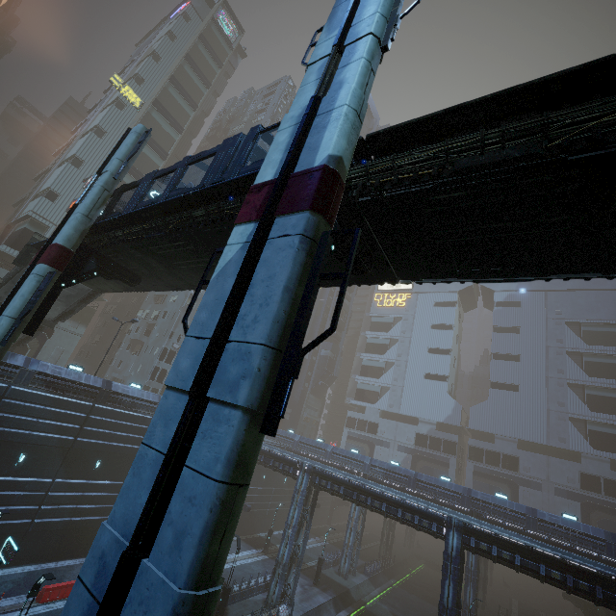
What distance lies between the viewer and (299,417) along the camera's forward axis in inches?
2862

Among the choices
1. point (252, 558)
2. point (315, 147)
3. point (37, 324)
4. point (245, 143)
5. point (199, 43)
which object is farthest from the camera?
point (199, 43)

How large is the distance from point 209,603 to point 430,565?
7228 cm

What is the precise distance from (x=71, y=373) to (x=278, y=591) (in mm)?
26040

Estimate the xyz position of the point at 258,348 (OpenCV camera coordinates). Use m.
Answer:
(-0.72, 0.60, 4.50)

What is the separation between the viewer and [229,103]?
78.7 meters

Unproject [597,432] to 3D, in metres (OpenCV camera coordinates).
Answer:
(47.72, 20.56, 50.81)

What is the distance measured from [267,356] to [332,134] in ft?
15.3

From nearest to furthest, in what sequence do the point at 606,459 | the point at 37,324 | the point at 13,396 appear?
the point at 37,324 < the point at 13,396 < the point at 606,459

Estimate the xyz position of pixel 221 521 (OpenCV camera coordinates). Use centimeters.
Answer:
(-107, 264, 381)

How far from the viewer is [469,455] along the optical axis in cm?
5784

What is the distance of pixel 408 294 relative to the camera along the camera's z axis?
7938cm

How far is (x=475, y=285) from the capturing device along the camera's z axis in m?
78.2

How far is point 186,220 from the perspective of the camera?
11578 millimetres

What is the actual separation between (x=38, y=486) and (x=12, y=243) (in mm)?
29411

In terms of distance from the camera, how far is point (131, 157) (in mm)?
15781

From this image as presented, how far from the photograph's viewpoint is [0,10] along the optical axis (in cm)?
6981

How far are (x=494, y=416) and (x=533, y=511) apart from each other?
28957mm

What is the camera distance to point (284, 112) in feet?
228

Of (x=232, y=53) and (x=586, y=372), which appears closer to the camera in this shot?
(x=586, y=372)

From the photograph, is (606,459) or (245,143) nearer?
(245,143)

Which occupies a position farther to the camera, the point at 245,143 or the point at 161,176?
the point at 161,176

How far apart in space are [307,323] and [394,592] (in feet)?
176
